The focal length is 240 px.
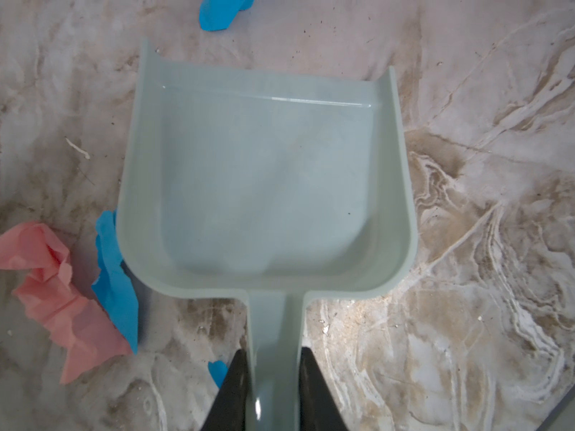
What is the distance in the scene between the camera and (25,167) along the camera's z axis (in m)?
0.137

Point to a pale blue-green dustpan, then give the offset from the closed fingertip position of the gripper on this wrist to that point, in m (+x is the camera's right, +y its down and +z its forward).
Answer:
[266,179], offset (-0.004, -0.072, 0.034)

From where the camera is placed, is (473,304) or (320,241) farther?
(473,304)

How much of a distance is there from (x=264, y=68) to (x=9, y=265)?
0.560ft

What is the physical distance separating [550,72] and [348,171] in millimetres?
142

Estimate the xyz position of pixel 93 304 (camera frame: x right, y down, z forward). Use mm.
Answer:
(-114, 48, 132)

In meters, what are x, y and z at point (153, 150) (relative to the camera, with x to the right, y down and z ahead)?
(-0.065, -0.029, 0.115)

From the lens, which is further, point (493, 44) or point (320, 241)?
point (493, 44)

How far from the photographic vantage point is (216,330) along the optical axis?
139 mm

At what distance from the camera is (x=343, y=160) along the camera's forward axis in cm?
13.4

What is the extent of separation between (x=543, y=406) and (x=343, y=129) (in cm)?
19.2

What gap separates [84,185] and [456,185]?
22.4 centimetres

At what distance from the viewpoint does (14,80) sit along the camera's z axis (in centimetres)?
14.0

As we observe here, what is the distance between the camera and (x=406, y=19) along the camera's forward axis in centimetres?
15.9

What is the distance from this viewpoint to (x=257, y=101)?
0.132 meters

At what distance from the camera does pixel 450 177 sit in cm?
15.4

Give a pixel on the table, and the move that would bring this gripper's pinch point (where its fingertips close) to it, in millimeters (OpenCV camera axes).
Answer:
[490,223], offset (128, -50, 63)

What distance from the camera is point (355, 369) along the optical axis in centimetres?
14.3

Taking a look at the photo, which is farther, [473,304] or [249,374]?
[473,304]
